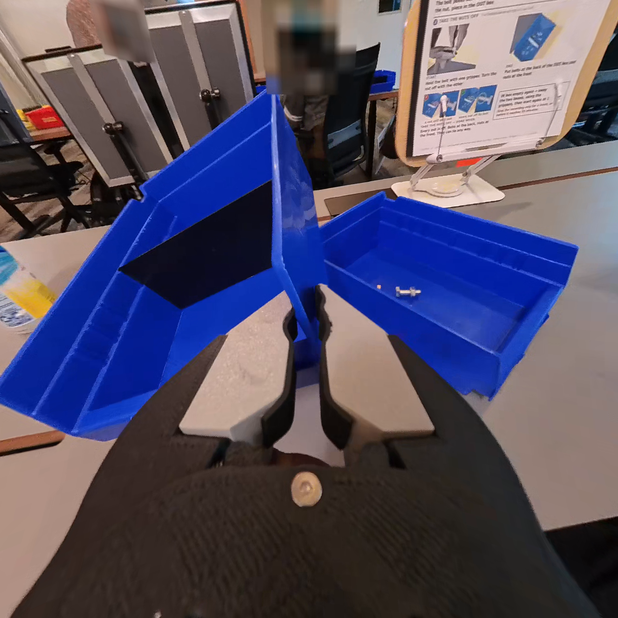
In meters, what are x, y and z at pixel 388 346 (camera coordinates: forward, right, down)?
(0.090, 0.027, 0.013)

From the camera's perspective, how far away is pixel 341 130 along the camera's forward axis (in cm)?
176.8

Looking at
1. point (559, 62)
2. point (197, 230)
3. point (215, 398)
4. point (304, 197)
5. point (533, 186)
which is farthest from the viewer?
point (533, 186)

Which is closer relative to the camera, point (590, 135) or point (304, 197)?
point (304, 197)

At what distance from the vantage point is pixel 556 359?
32.0 cm

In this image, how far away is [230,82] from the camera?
68.8cm

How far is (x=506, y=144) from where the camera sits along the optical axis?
0.49m

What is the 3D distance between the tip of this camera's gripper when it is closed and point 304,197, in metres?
0.09

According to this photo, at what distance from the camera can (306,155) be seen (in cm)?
182.1

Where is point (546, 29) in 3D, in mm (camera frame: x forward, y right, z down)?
(407, 372, -439)

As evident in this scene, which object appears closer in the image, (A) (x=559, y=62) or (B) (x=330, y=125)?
(A) (x=559, y=62)

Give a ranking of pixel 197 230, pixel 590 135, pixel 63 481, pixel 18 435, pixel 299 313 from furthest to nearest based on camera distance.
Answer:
pixel 590 135
pixel 18 435
pixel 63 481
pixel 197 230
pixel 299 313

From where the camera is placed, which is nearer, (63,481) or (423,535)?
(423,535)

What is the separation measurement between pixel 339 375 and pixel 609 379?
403 millimetres

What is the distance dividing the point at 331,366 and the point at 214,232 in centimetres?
19.8

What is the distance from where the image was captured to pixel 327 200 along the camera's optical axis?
68.8 centimetres

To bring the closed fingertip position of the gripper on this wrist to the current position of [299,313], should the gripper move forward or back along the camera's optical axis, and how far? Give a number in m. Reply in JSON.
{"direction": "back", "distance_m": 0.030}

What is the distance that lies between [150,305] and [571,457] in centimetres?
44.2

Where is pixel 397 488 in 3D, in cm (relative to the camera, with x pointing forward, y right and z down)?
(5.0, 1.7, 3.5)

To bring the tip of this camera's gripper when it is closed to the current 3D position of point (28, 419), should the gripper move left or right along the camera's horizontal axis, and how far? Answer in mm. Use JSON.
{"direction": "left", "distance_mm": 367}

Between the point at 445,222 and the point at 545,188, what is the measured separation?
43.7 centimetres

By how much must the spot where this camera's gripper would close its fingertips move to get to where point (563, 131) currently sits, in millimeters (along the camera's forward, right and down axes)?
(343, 487, -325)

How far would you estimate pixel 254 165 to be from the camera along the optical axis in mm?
309

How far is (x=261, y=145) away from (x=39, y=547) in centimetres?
46.1

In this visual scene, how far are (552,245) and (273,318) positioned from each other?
385 mm

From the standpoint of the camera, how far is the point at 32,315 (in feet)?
1.43

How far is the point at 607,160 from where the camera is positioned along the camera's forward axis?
0.67 metres
